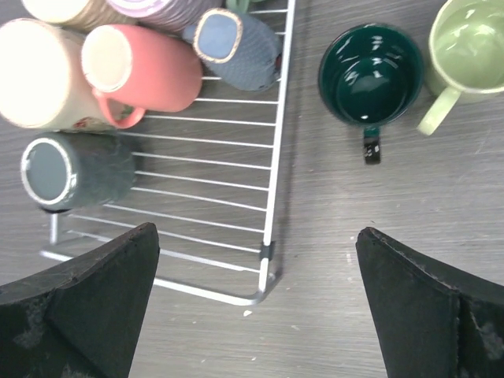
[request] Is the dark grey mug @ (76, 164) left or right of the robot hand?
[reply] The dark grey mug @ (76, 164)? left.
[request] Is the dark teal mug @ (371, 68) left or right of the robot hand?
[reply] The dark teal mug @ (371, 68)? right.
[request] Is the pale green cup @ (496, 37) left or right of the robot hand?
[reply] The pale green cup @ (496, 37)? right.
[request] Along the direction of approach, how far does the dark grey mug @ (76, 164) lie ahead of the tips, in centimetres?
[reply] Approximately 16.6 centimetres.
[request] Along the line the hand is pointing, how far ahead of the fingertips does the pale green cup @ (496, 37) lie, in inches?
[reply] About 9.6 inches along the axis.
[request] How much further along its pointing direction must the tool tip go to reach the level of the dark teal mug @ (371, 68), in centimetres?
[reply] Something like 25.3 centimetres.
